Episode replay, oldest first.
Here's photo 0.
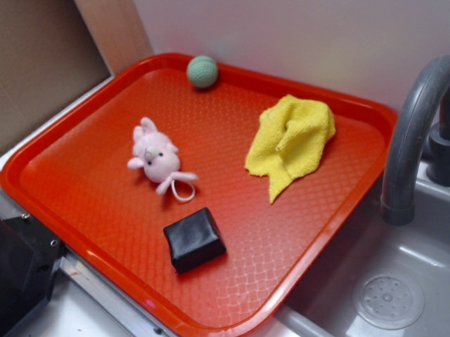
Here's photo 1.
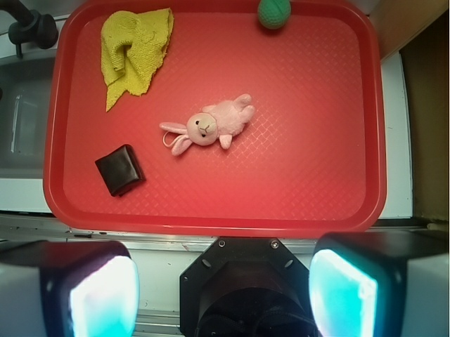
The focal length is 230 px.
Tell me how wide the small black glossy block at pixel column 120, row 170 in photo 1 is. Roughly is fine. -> 42 mm
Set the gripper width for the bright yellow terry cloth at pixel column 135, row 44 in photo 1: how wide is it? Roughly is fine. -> 80 mm
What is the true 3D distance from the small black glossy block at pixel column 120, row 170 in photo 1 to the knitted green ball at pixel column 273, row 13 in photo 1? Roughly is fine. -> 256 mm
